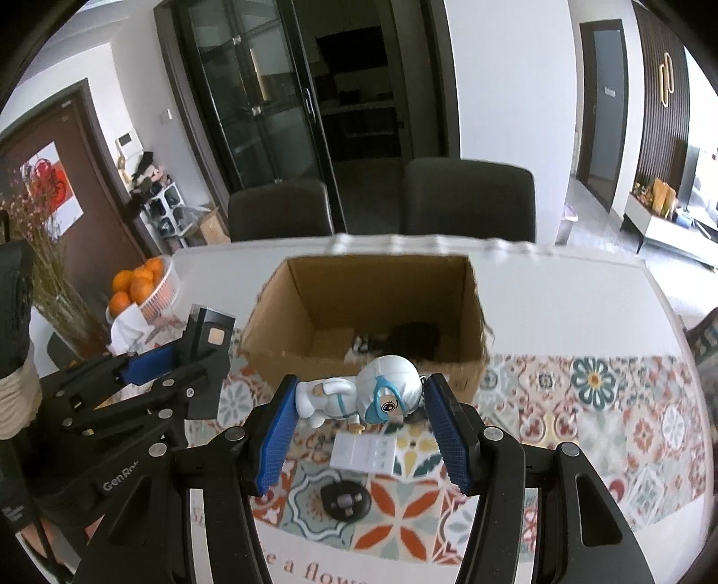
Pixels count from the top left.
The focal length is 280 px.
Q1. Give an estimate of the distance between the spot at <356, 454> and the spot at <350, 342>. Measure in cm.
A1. 16.9 cm

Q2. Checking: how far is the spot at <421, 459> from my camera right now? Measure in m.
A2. 0.294 m

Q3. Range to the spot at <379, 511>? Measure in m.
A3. 0.258 m

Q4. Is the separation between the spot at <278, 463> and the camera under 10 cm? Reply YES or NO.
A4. YES

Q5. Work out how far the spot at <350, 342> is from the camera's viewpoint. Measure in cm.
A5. 41.4 cm

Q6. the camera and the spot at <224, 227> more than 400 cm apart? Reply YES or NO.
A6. NO

